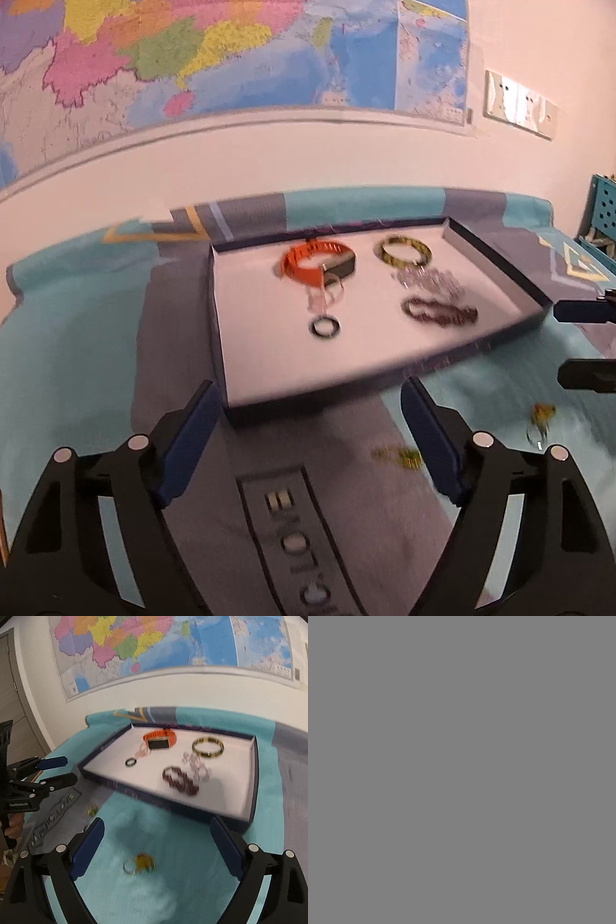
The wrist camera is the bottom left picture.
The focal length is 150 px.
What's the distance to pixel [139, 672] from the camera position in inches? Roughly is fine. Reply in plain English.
I'd say 14 inches.
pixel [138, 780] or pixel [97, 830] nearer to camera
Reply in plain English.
pixel [97, 830]
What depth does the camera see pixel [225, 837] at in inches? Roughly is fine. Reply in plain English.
Depth: 3 inches.
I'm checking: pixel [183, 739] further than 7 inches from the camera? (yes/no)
Yes
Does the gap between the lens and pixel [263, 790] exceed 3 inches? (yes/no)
Yes
